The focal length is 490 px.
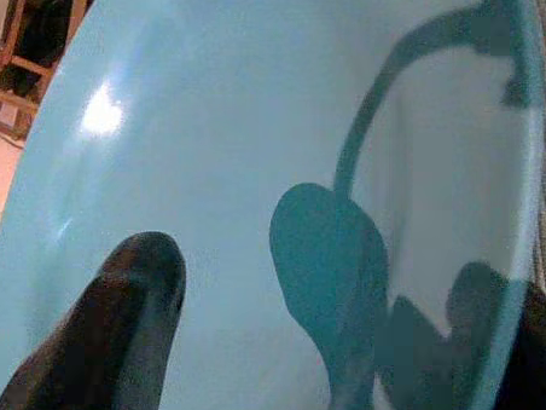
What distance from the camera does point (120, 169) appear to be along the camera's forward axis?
19.9cm

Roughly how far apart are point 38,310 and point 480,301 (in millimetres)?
192

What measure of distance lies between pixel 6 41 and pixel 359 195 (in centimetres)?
131.9

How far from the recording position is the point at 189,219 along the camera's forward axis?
155 millimetres

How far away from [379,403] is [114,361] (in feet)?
0.134

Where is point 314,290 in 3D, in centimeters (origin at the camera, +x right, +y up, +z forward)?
(0.9, -1.9, 11.0)

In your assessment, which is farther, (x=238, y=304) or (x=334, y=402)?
(x=238, y=304)

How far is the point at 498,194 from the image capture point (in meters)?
0.065

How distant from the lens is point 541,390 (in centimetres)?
6.5

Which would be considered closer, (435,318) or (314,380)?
(435,318)

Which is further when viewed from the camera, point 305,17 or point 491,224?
point 305,17

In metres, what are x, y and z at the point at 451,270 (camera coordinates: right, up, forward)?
(0.025, -0.009, 0.070)

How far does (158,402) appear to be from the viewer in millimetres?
84

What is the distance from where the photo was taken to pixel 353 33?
110mm

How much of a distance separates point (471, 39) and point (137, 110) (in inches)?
5.85

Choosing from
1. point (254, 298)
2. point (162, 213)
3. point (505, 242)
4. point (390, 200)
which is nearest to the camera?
point (505, 242)

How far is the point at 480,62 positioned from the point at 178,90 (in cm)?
12.5

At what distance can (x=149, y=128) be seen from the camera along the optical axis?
0.620 ft

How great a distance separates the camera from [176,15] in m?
0.171

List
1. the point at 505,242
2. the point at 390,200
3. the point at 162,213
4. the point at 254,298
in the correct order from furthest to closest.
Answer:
the point at 162,213 → the point at 254,298 → the point at 390,200 → the point at 505,242

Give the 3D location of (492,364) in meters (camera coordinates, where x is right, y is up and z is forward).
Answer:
(0.027, -0.020, 0.061)

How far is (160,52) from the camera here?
0.602 feet
